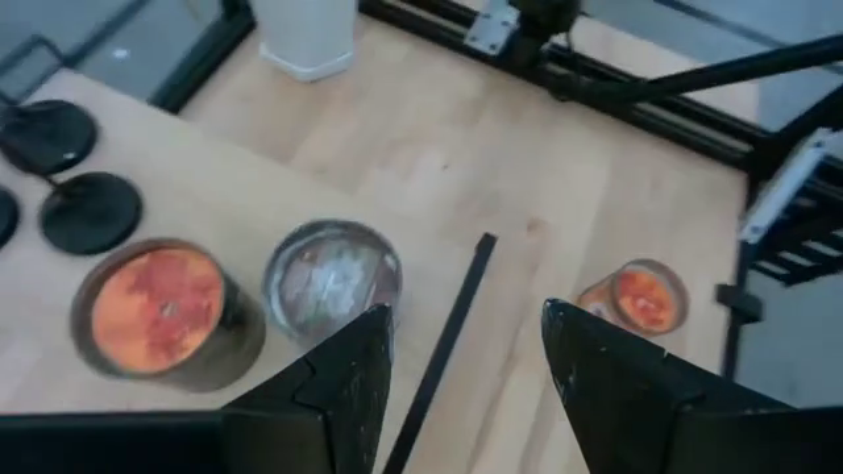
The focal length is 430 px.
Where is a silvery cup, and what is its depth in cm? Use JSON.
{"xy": [331, 278], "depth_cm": 25.1}
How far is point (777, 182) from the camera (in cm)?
53.5
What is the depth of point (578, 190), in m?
0.558
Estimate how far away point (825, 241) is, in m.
0.625
